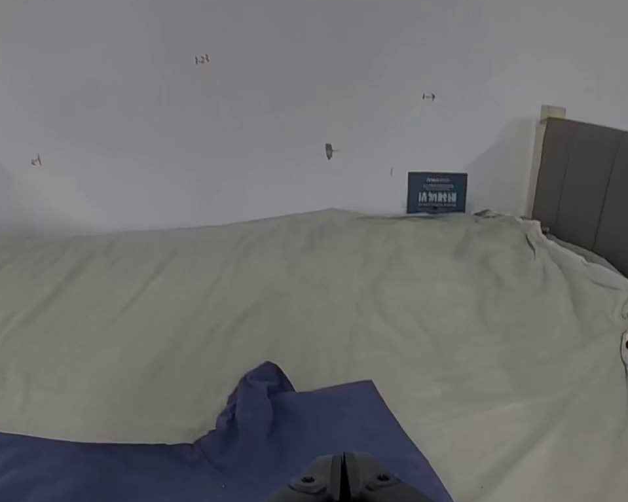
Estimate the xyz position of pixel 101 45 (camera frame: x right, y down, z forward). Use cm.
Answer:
(-63.5, -62.2, 90.0)

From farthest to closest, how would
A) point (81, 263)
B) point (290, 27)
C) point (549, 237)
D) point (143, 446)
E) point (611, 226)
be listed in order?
point (290, 27) → point (81, 263) → point (549, 237) → point (611, 226) → point (143, 446)

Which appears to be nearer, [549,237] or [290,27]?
[549,237]

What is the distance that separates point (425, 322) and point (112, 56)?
3.594ft

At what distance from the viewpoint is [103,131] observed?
39.41 inches

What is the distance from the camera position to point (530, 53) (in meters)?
0.866

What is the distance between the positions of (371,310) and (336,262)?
186 millimetres

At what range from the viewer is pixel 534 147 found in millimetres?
951

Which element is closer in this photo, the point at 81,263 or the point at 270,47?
the point at 81,263

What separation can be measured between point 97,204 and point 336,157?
772 millimetres

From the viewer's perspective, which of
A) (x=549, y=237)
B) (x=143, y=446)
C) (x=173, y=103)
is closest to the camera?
(x=143, y=446)

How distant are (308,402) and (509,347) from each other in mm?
276

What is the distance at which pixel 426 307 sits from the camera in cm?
54.5

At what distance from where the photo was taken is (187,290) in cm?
65.7

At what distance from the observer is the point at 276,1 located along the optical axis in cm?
86.3

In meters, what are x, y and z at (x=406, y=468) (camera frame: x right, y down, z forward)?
(0.081, 0.196, 0.290)

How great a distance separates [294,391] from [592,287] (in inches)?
21.32

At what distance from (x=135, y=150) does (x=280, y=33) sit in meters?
0.533

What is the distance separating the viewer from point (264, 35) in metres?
0.901

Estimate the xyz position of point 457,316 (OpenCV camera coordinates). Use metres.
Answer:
(0.211, 0.094, 0.515)

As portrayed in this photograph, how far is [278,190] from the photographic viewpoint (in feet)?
3.487

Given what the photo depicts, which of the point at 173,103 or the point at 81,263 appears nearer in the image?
the point at 81,263

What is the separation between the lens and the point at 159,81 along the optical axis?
94.9 centimetres
